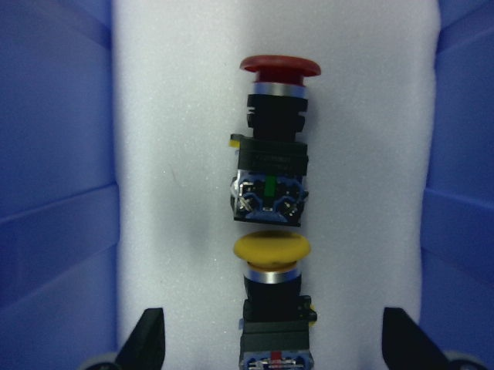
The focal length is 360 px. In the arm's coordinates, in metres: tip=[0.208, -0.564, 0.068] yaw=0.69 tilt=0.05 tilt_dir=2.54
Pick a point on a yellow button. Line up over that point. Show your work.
Yellow button: pixel (273, 248)
Spot straight below the gripper: (274, 300)
Offset right in the picture ≈ 0.000 m
Offset up in the picture ≈ 0.025 m
Picture right, in the arm's axes = (cos(yaw), sin(yaw)) = (cos(0.69), sin(0.69)) = (0.771, 0.637)
Picture up, in the arm's axes = (-sin(yaw), cos(yaw)) = (-0.637, 0.771)
Move = offset right × picture right + offset up × picture up = 0.000 × (0.771, 0.637) + 0.025 × (-0.637, 0.771) = (-0.016, 0.019) m
Target = tip + move = (0.208, -0.564) + (-0.016, 0.019) = (0.192, -0.545) m
Distance to move = √((-0.016)² + 0.019²) = 0.025 m
Lined up before moving (within 0.02 m)? 0.025 ≥ 0.02, so no
